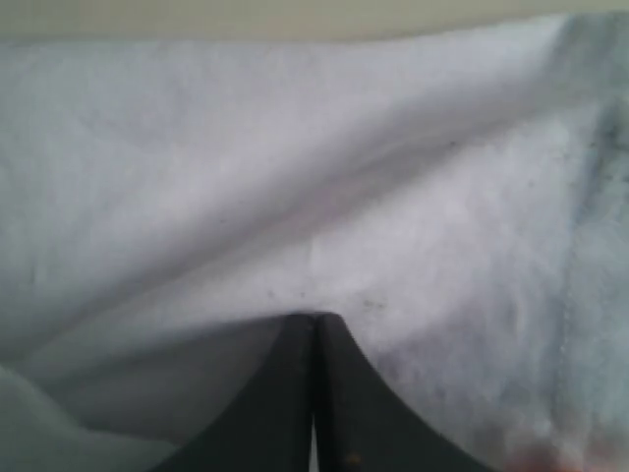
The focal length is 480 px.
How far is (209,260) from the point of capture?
0.397 feet

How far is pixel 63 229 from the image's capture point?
4.41 inches

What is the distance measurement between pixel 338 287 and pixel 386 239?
0.017 meters

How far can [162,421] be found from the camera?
114mm

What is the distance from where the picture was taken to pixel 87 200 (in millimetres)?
114

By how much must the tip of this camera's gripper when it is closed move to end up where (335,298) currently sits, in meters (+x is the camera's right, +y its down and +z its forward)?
(0.004, -0.013, 0.000)

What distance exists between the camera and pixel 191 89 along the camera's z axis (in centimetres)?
12.2

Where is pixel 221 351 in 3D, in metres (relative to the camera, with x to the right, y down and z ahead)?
(-0.022, 0.032, 0.116)

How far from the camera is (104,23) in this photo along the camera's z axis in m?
0.123

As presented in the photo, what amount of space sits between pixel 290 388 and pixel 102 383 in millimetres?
56

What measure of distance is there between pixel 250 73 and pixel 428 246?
6.4cm

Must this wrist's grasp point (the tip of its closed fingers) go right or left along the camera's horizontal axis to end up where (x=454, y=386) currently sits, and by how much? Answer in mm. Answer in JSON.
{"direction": "right", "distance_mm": 36}

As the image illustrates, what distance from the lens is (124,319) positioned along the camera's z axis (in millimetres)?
114

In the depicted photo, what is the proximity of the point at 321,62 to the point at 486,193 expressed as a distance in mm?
56

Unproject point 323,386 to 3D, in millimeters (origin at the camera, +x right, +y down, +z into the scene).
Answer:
(2, 33, 94)

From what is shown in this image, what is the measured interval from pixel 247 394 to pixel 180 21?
0.092 meters

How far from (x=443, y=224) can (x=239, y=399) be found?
0.239 feet

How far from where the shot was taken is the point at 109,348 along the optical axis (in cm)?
11.3

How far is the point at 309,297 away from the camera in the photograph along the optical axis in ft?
0.390

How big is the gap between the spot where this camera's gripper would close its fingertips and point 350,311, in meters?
0.013

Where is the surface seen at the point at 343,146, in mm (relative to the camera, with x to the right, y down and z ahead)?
(8, -19, 128)
